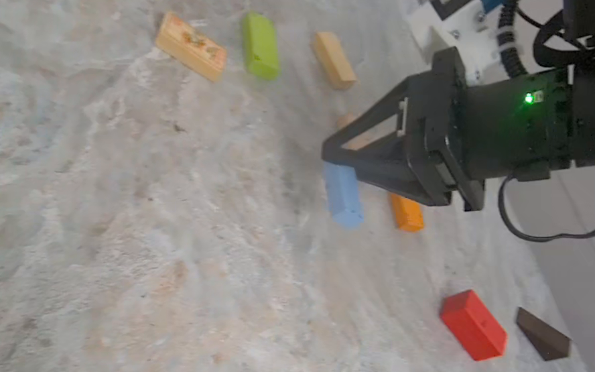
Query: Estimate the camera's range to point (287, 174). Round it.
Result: 42 centimetres.
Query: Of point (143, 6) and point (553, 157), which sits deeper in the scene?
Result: Point (143, 6).
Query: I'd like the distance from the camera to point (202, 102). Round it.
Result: 39 centimetres.
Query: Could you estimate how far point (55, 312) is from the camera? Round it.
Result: 24 centimetres.
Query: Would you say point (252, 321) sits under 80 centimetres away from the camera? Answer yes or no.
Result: Yes.
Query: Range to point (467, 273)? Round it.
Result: 54 centimetres.
